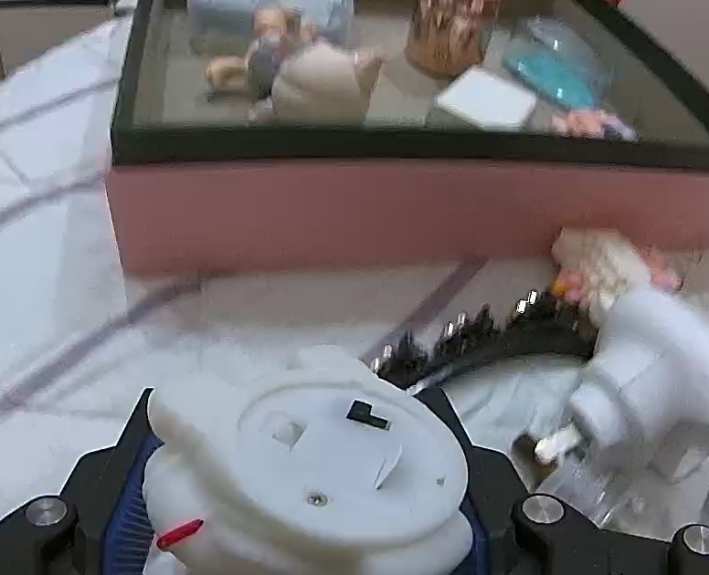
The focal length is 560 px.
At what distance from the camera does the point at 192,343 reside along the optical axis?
165 mm

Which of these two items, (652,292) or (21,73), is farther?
(21,73)

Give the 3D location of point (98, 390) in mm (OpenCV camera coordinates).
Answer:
(-72, 30, 148)

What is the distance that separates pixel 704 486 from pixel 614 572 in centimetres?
12.8

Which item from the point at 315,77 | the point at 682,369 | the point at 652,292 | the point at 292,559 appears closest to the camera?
the point at 292,559

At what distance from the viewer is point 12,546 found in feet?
0.20

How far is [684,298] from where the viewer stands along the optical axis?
0.22 meters

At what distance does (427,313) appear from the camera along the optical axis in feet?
0.62

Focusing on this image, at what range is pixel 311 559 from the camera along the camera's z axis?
0.07m

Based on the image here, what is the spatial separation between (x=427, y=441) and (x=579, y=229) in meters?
0.14

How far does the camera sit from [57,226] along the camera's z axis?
0.598 ft

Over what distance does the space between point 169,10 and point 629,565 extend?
34.6 cm

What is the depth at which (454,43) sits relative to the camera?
278mm

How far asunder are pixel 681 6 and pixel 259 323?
5.575 feet

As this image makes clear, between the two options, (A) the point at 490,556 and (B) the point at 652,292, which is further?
(B) the point at 652,292

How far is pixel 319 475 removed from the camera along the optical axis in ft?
0.26

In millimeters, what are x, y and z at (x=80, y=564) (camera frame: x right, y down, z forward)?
(-37, 40, 66)

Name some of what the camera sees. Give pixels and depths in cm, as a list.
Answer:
- rigid white plastic rabbit-shaped lamp (312, 534): 7.0 cm
- copper-coloured round tin (453, 27): 27.3 cm
